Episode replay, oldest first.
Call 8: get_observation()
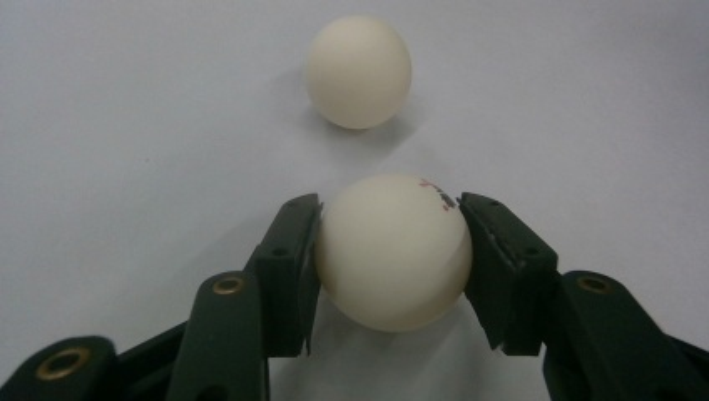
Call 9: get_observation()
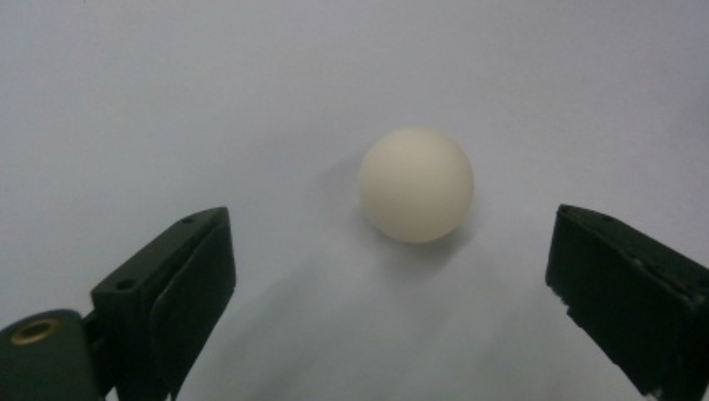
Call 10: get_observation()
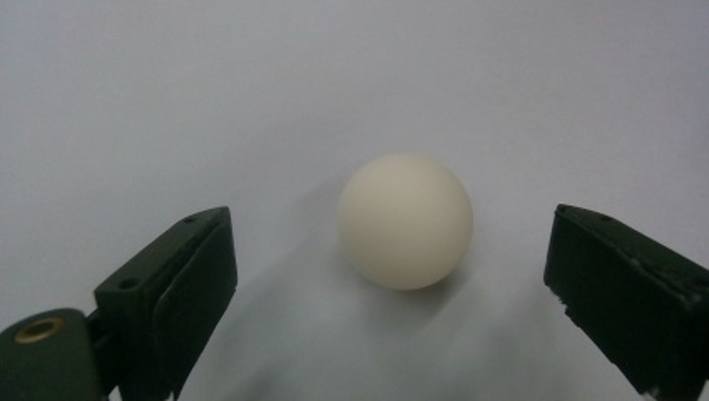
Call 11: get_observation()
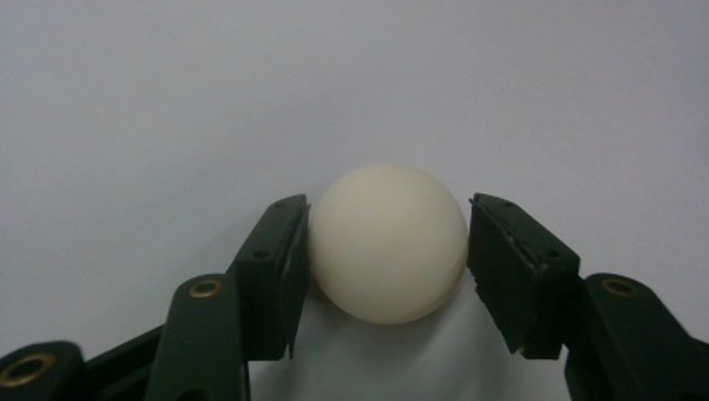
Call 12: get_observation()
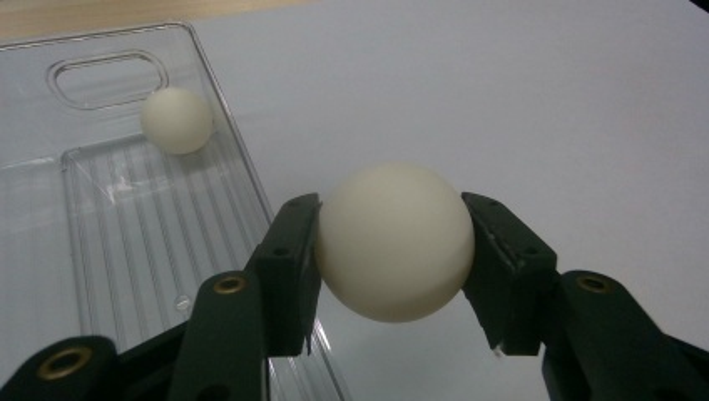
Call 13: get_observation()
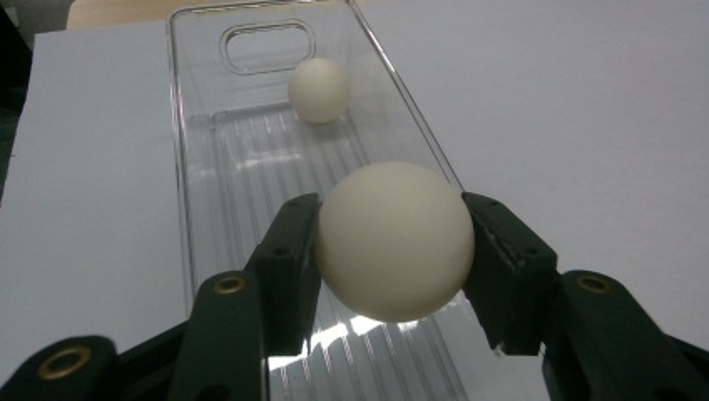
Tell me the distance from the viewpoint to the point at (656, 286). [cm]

20cm

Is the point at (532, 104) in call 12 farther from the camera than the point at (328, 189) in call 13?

yes

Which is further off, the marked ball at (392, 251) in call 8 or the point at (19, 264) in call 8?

the point at (19, 264) in call 8

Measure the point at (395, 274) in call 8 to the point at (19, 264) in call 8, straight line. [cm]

11cm

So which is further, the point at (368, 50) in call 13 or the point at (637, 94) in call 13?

the point at (637, 94) in call 13

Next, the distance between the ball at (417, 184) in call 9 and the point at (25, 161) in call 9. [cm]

15cm

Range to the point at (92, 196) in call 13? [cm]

21cm

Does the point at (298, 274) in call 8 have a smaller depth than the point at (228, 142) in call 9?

yes

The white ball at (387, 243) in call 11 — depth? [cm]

7cm

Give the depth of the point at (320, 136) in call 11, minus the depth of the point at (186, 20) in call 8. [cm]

-4cm

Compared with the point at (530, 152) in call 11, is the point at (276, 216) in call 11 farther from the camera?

no

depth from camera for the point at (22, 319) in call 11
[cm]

9cm

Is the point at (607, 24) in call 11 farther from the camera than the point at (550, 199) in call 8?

yes

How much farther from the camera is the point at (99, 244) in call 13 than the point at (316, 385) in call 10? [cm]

9cm

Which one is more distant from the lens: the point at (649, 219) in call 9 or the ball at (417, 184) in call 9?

the point at (649, 219) in call 9

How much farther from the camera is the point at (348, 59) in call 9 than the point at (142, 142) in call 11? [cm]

7cm

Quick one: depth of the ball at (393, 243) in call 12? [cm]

6cm

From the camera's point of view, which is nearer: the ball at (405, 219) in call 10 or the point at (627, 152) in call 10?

the ball at (405, 219) in call 10

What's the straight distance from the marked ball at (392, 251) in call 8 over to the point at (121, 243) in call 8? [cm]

9cm

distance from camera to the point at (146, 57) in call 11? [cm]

15cm

